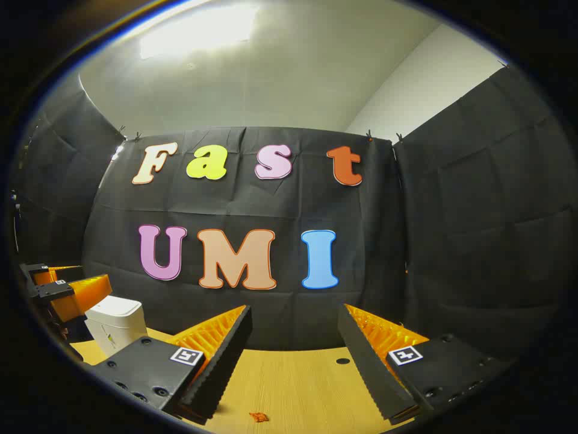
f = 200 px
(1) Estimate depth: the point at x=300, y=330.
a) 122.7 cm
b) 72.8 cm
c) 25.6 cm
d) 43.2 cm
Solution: b)
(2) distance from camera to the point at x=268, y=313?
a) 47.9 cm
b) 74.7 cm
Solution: b)
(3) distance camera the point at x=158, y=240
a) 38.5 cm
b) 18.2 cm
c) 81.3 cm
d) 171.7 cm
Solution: c)
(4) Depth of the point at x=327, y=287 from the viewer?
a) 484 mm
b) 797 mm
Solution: b)
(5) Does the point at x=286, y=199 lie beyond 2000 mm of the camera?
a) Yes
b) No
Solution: b)
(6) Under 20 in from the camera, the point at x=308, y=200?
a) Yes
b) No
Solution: b)
